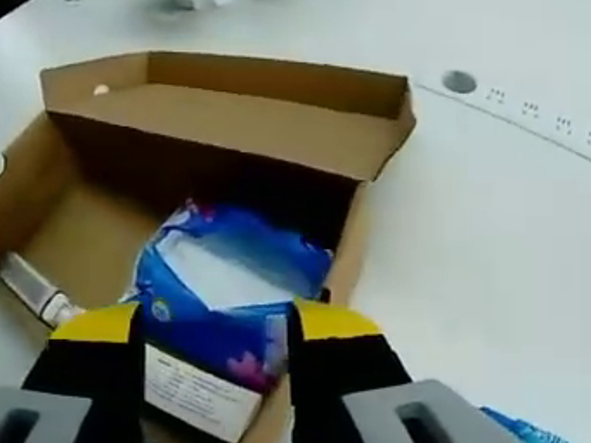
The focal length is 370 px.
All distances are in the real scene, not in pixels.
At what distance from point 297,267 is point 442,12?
1.481 feet

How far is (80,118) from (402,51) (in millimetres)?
361

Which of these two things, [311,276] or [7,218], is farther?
[7,218]

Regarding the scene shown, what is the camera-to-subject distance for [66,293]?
25.5 centimetres

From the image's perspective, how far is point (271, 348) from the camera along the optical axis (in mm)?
180

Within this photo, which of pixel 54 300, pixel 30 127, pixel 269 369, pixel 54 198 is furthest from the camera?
pixel 54 198

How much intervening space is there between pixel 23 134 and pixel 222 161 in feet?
0.650

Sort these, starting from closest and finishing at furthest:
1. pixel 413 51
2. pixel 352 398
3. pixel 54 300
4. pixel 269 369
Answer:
pixel 352 398 → pixel 269 369 → pixel 54 300 → pixel 413 51

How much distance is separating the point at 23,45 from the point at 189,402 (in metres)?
0.956

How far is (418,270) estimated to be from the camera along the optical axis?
248 mm

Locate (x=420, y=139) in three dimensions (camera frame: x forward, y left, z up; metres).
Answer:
(0.314, -0.116, 0.069)

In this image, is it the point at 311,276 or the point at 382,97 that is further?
the point at 382,97

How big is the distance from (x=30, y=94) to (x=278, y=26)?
1.444 ft

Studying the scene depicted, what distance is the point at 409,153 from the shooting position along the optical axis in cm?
30.7

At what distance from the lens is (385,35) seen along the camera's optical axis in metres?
0.417

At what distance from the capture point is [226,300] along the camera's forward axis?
7.47 inches

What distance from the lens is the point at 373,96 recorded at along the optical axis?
0.303m

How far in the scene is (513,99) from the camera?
325 millimetres

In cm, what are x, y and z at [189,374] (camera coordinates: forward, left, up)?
(16.2, 4.6, -7.6)

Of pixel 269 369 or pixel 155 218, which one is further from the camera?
pixel 155 218

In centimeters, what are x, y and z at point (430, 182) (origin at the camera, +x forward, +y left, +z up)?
(28.7, -11.2, 2.7)

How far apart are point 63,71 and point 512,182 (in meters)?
0.424

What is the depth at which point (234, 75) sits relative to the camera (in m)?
0.342
